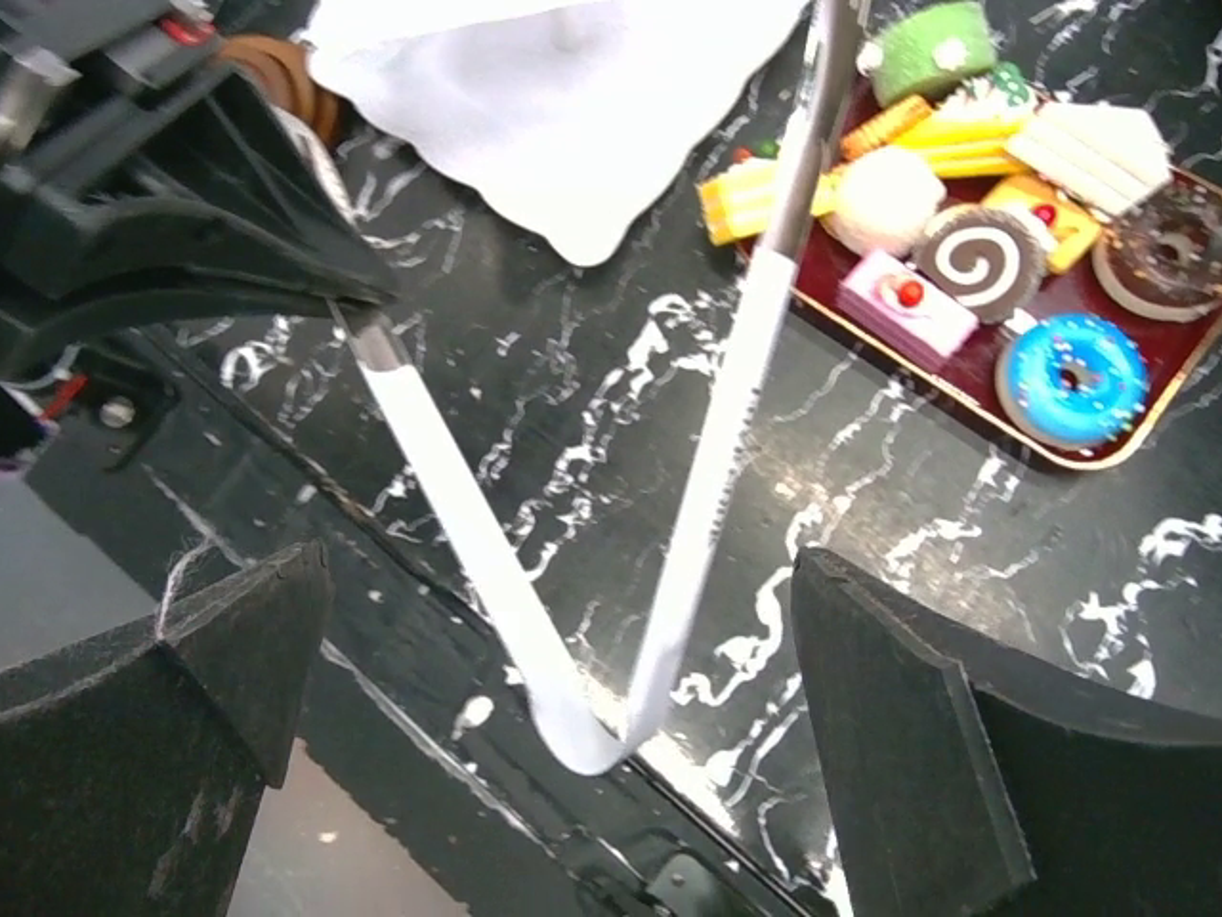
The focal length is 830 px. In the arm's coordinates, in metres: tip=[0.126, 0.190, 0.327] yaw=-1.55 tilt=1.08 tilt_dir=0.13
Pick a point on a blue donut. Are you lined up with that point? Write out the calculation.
Blue donut: at (1070, 371)
Going straight down, the gripper lands at: (696, 609)
Offset right in the image ~ 0.197 m
Offset up in the image ~ 0.116 m
Image right, in the arm's axes = (cos(yaw), sin(yaw)) = (cos(-1.55), sin(-1.55)) = (0.021, -1.000)
Image up, in the arm's axes = (-sin(yaw), cos(yaw)) = (1.000, 0.021)
Move = offset right * image right + offset up * image up = 0.197 * (0.021, -1.000) + 0.116 * (1.000, 0.021) = (0.120, -0.195) m
New position = tip + move = (0.126, 0.190) + (0.120, -0.195) = (0.246, -0.005) m
Length of the move = sqrt(0.120**2 + (-0.195)**2) = 0.229 m
Lined up (within 0.02 m)? 0.229 >= 0.02, so no
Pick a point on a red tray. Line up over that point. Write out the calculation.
Red tray: at (1171, 342)
Going straight down, the gripper lands at: (696, 609)
Offset right in the image ~ 0.251 m
Offset up in the image ~ 0.131 m
Image right, in the arm's axes = (cos(yaw), sin(yaw)) = (cos(-1.55), sin(-1.55)) = (0.021, -1.000)
Image up, in the arm's axes = (-sin(yaw), cos(yaw)) = (1.000, 0.021)
Move = offset right * image right + offset up * image up = 0.251 * (0.021, -1.000) + 0.131 * (1.000, 0.021) = (0.136, -0.248) m
New position = tip + move = (0.126, 0.190) + (0.136, -0.248) = (0.262, -0.058) m
Length of the move = sqrt(0.136**2 + (-0.248)**2) = 0.283 m
Lined up already (within 0.02 m)? 0.283 >= 0.02, so no
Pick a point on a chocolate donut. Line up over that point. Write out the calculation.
Chocolate donut: at (1177, 253)
Going straight down, the gripper lands at: (696, 609)
Offset right in the image ~ 0.250 m
Offset up in the image ~ 0.170 m
Image right, in the arm's axes = (cos(yaw), sin(yaw)) = (cos(-1.55), sin(-1.55)) = (0.021, -1.000)
Image up, in the arm's axes = (-sin(yaw), cos(yaw)) = (1.000, 0.021)
Move = offset right * image right + offset up * image up = 0.250 * (0.021, -1.000) + 0.170 * (1.000, 0.021) = (0.175, -0.246) m
New position = tip + move = (0.126, 0.190) + (0.175, -0.246) = (0.301, -0.056) m
Length of the move = sqrt(0.175**2 + (-0.246)**2) = 0.302 m
Lined up already (within 0.02 m)? 0.302 >= 0.02, so no
